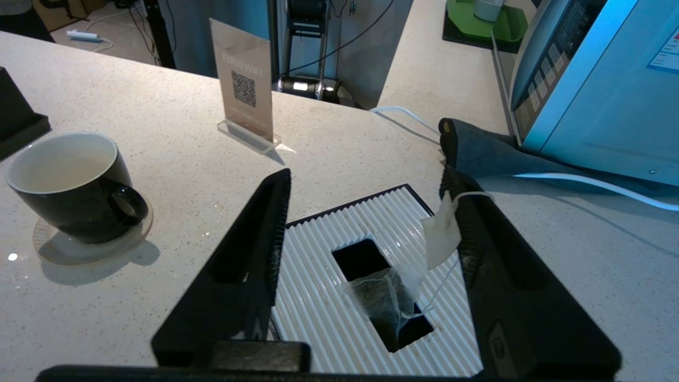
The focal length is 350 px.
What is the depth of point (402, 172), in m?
0.499
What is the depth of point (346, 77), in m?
1.505
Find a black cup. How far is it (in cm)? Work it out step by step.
Pixel: (67, 175)
Endpoints: (48, 139), (102, 242)
Size in pixels = sqrt((102 - 48)**2 + (242 - 139)**2) = 116 px
Physical size ~ 11.7 cm
Depth = focal length * physical size / size in pixels = 350 * 11.7 / 116 = 35.3 cm
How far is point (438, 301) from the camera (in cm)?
20.0
